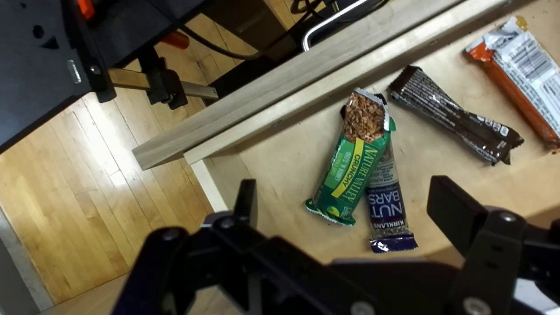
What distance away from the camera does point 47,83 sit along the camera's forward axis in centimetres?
29.8

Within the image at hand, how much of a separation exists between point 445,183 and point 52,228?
1554 millimetres

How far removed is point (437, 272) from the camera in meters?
0.09

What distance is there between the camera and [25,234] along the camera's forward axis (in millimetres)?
1324

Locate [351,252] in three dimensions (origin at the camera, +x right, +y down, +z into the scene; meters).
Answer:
(0.076, 0.110, 0.357)

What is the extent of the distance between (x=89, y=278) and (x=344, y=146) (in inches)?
54.68

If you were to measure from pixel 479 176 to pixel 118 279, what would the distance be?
1.24 meters

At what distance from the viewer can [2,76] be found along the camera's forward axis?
0.30m

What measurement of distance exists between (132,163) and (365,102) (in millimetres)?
1095

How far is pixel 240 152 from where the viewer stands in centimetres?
36.4

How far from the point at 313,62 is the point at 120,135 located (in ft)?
3.72

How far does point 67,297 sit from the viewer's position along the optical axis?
4.331 ft

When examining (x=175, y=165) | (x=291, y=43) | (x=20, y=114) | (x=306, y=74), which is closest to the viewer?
(x=306, y=74)

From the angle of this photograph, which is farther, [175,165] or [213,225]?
[175,165]

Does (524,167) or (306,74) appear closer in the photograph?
(306,74)

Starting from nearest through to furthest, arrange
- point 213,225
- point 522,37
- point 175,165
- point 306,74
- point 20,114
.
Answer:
point 213,225
point 306,74
point 522,37
point 20,114
point 175,165

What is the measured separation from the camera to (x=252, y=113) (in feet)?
0.81

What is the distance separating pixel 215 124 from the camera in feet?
0.82

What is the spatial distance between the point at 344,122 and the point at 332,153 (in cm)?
4.6

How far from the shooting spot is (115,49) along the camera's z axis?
28.3cm

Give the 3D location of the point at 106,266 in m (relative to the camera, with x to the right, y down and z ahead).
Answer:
(-0.701, 0.446, 1.266)

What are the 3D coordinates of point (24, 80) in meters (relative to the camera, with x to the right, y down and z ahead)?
(-0.244, -0.069, 0.302)

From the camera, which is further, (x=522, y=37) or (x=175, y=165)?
(x=175, y=165)
